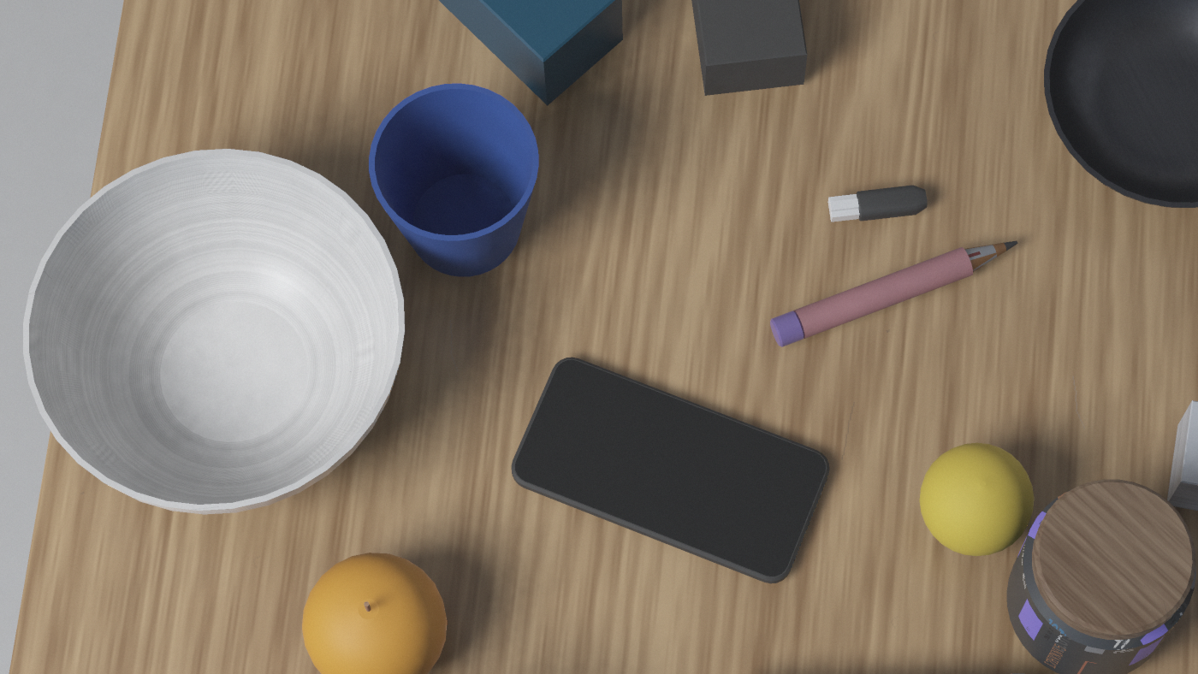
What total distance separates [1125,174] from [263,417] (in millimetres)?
470

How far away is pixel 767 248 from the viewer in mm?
1526

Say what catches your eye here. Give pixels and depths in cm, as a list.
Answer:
- marker [883,292]: 150.0 cm
- bowl [214,331]: 151.2 cm

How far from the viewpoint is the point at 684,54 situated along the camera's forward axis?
156.3 centimetres

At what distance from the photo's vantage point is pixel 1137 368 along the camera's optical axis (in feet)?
4.923

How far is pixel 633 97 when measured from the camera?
1.555m

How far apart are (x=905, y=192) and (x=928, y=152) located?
0.110 feet

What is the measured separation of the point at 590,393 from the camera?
1.493 meters

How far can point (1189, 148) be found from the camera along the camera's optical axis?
153.5 cm

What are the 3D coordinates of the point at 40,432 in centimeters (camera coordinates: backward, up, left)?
(-223.5, -7.4, 43.1)

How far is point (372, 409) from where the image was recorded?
4.764ft

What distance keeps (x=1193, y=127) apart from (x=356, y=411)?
46.9 cm

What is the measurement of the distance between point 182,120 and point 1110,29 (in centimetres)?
50.0

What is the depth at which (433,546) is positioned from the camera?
147.7 cm

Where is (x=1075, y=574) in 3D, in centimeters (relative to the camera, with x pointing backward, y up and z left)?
(-136.8, -11.2, -22.5)
